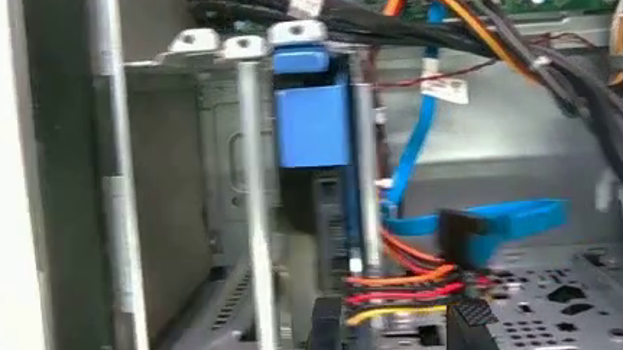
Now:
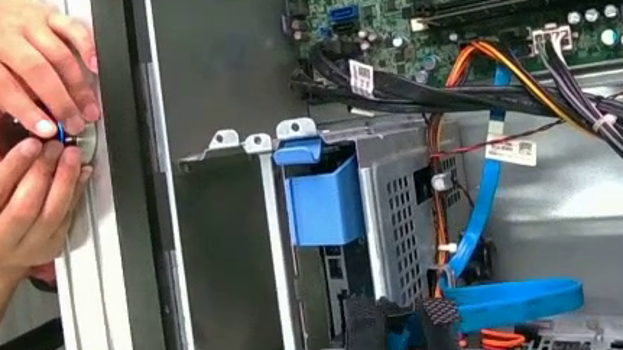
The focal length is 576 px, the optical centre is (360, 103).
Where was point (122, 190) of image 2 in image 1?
[44, 93]
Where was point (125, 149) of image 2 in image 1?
[54, 42]
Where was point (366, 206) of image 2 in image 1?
[362, 126]
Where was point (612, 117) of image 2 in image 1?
[546, 60]
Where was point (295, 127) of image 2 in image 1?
[295, 31]
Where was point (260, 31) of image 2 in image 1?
out of view
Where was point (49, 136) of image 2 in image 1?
out of view
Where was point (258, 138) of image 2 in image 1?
[244, 40]
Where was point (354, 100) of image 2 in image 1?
hidden
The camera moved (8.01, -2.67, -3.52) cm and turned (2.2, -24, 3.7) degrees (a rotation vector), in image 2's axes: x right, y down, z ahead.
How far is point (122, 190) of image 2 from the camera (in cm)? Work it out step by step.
Same point in image 1: (44, 93)
Lens distortion: small
Without the rotation = (44, 93) rotated by (-2.2, 24, -3.7) degrees = (313, 126)
Parallax in x = 313 - 122 = 191 px
Pixels from centre = 313 - 360 = -47 px
Depth = (focal length * move right - pixels from centre * move ahead) / parallax = (576 * 8.01 - (-47) * (-3.52)) / 191 = (4613.76 - 165.44) / 191 = 4448.32 / 191 = 23.3 cm
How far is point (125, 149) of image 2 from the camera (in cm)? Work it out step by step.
Same point in image 1: (54, 42)
Lens distortion: small
Without the rotation = (54, 42) rotated by (-2.2, 24, -3.7) degrees = (318, 81)
Parallax in x = 318 - 125 = 193 px
Pixels from centre = 318 - 360 = -42 px
Depth = (focal length * move right - pixels from centre * move ahead) / parallax = (576 * 8.01 - (-42) * (-3.52)) / 193 = (4613.76 - 147.84) / 193 = 4465.92 / 193 = 23.1 cm
